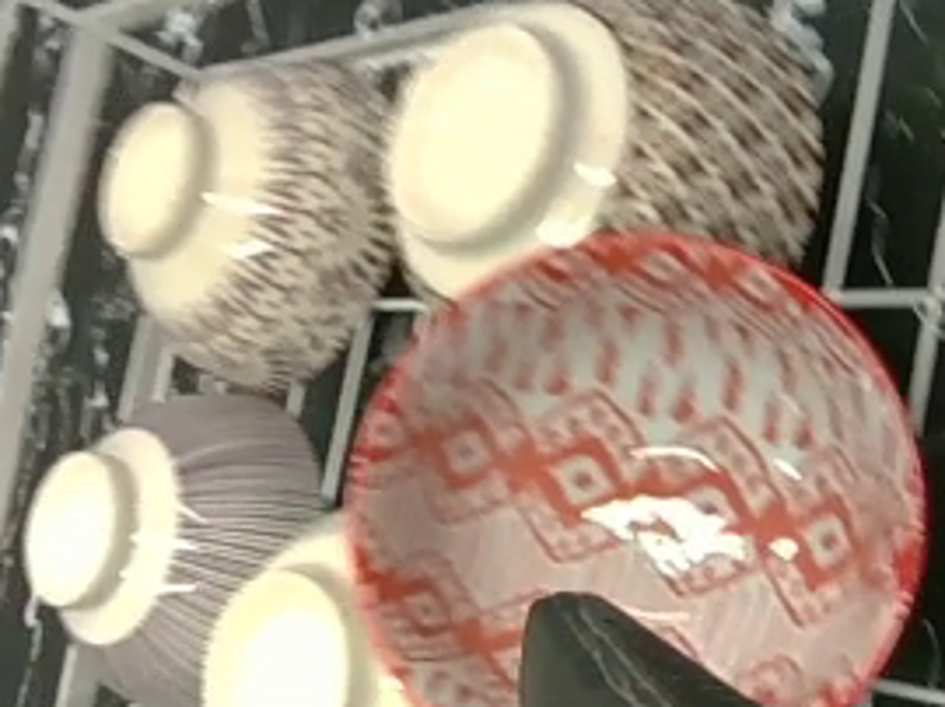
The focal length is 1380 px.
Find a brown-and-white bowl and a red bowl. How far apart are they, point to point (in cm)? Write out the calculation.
Brown-and-white bowl: pixel (586, 110), depth ≈ 30.8 cm
Red bowl: pixel (649, 425), depth ≈ 32.6 cm
Difference in the image plane ≈ 7.2 cm
Depth difference = 32.6 - 30.8 = 1.8 cm
Total distance = √(difference in the image plane² + depth difference²) = √(7.2² + 1.8²) = 7.4 cm
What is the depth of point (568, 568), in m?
0.33
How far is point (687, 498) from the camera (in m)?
0.32
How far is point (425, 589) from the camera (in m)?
0.32
